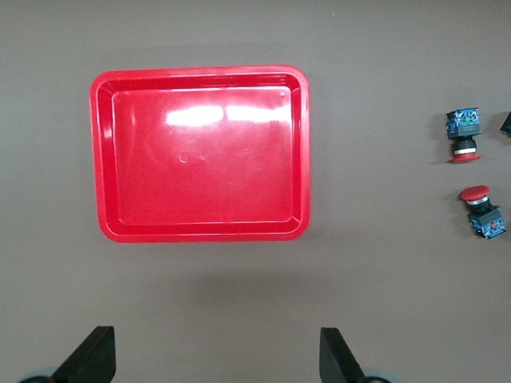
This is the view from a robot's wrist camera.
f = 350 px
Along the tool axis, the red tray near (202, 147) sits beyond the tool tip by 40.2 centimeters.
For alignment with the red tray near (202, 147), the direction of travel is left.
